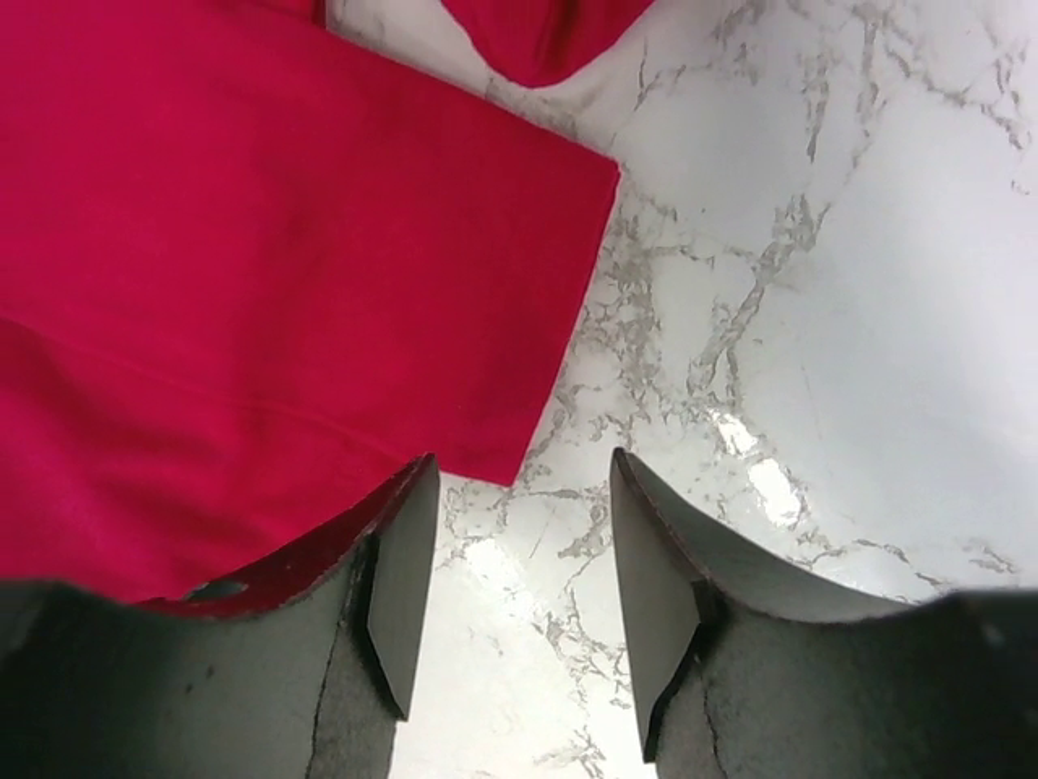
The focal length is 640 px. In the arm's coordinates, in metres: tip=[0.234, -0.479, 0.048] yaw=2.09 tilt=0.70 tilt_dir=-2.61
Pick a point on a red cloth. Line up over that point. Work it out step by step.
Red cloth: pixel (297, 266)
Where the gripper would land: (523, 440)
Offset right in the picture ≈ -0.060 m
Offset up in the picture ≈ 0.048 m
Picture right, in the arm's axes = (cos(yaw), sin(yaw)) = (cos(2.09), sin(2.09)) = (-0.496, 0.868)
Picture up, in the arm's axes = (-sin(yaw), cos(yaw)) = (-0.868, -0.496)
Move = offset right × picture right + offset up × picture up = -0.060 × (-0.496, 0.868) + 0.048 × (-0.868, -0.496) = (-0.012, -0.076) m
New position = tip + move = (0.234, -0.479) + (-0.012, -0.076) = (0.222, -0.555) m
Distance to move = √((-0.012)² + (-0.076)²) = 0.077 m
Already lined up (within 0.02 m)? 0.077 ≥ 0.02, so no
